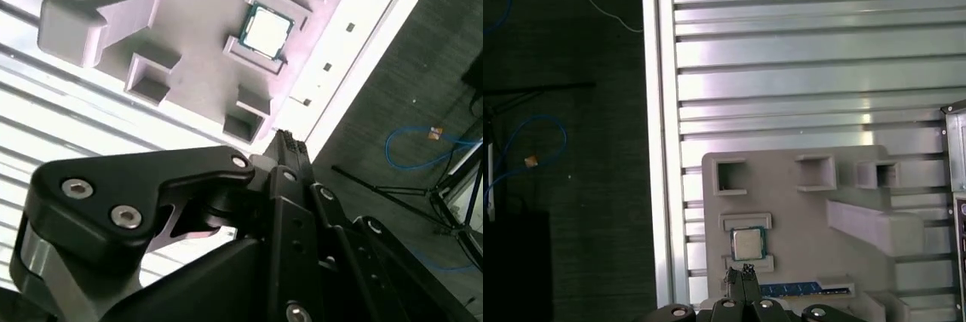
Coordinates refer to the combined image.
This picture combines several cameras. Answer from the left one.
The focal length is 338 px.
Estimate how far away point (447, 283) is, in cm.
175.7
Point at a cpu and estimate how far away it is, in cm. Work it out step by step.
Position in the image: (267, 31)
Edges: (247, 23), (284, 41)
Size in the image = √((284 − 247)² + (41 − 23)²) = 41 px
True size ≈ 3.6 cm
Depth = focal length × true size / size in the image = 338 × 3.6 / 41 = 29.7 cm
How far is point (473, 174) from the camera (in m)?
1.243
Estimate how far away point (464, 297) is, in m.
1.806
